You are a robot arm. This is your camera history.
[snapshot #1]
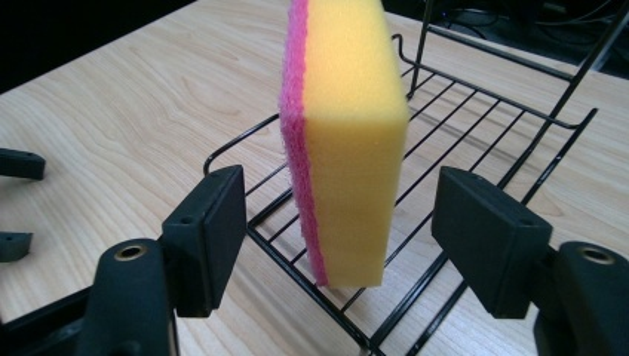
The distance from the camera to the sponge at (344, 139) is 7 cm.
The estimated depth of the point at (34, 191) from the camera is 27 cm.
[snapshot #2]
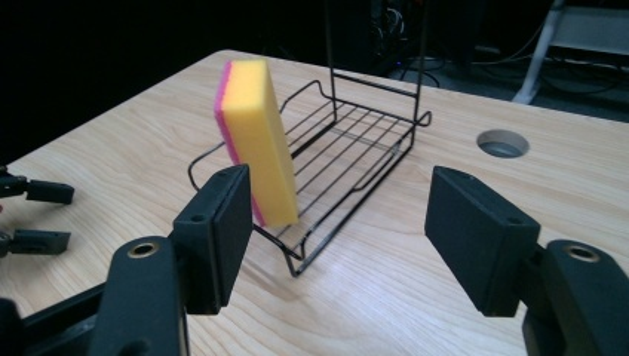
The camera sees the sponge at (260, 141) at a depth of 19 cm.
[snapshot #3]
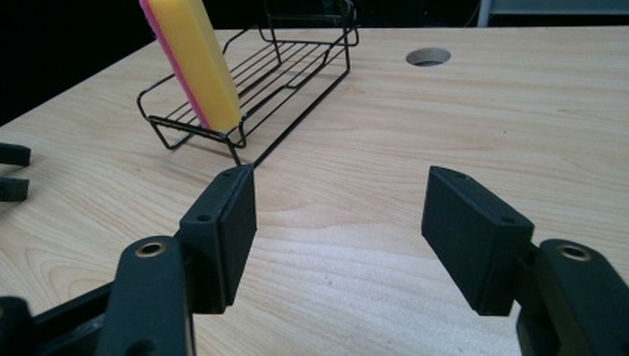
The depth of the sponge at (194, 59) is 23 cm.
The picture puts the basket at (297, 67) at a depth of 42 cm.
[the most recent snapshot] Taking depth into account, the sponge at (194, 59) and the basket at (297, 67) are 21 cm apart.
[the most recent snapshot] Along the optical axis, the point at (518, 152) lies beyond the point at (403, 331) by 7 cm.
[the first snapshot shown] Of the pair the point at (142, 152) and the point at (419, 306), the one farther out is the point at (142, 152).
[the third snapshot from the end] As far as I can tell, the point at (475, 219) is 8 cm from the camera.
